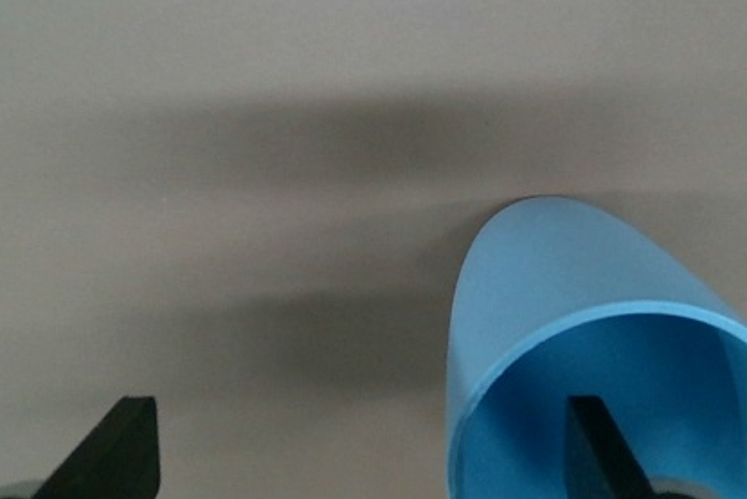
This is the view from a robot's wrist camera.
Query: Need to align with the blue cup: what's my horizontal and vertical correction? Measure in mm.
Result: 45 millimetres right, 30 millimetres up
